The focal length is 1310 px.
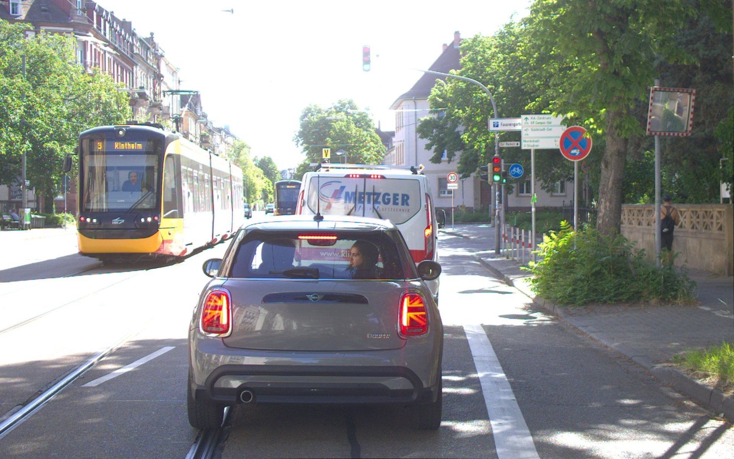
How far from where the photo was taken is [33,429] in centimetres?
899

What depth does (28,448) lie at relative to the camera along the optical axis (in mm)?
8182

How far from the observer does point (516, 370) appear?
41.0 ft

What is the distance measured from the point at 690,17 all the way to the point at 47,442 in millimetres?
17264

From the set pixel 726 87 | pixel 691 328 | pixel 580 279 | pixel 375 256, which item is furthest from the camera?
pixel 726 87

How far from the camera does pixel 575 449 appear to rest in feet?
27.9

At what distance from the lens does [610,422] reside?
31.7ft

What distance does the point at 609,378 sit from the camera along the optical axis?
12.3 metres

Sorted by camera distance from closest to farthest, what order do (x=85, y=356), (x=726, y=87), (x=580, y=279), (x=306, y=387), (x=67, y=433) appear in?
1. (x=306, y=387)
2. (x=67, y=433)
3. (x=85, y=356)
4. (x=580, y=279)
5. (x=726, y=87)

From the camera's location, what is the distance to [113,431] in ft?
29.0

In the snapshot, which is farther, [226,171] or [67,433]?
[226,171]

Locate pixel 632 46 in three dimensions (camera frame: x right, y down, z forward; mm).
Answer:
(4107, -2708, 20082)

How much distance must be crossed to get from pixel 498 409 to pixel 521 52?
49.4 meters

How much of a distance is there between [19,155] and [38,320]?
62.3 meters

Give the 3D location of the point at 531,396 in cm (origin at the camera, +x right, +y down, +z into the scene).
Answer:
(138, 141, 1083)

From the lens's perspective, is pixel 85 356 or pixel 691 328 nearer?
pixel 85 356

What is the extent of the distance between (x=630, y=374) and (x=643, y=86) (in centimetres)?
908

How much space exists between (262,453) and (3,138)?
57248 mm

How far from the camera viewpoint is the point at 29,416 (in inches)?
366

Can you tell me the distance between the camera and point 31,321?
17.2m

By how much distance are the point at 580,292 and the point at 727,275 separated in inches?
280

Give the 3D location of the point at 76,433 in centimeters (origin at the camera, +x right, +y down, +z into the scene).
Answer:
(-193, 139, 879)
